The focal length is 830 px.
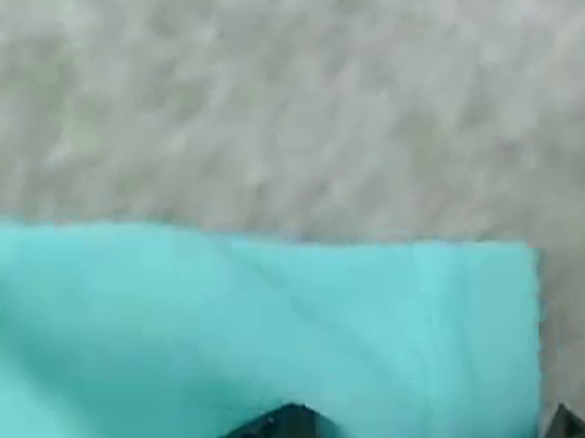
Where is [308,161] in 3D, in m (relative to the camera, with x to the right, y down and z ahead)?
(0.002, -0.008, 0.125)

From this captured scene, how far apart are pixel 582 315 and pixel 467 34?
48 mm

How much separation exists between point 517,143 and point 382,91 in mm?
23

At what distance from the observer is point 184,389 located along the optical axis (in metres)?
0.115

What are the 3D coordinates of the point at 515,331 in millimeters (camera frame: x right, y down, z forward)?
(33, 17, 121)

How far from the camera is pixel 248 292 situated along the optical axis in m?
0.117

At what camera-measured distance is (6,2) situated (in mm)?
120

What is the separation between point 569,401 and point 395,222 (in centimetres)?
4.0

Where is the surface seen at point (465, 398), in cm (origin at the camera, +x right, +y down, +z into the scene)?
(2.5, 2.6, 11.7)

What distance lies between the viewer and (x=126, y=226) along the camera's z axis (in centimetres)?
11.7

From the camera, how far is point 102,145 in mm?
120

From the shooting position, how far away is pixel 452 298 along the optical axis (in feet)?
0.394

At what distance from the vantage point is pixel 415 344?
0.387 ft

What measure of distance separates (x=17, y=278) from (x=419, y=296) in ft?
0.179

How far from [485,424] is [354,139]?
1.84 inches

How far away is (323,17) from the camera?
0.129 meters

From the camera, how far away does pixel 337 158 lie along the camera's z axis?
12.6cm

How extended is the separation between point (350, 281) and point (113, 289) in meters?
0.033
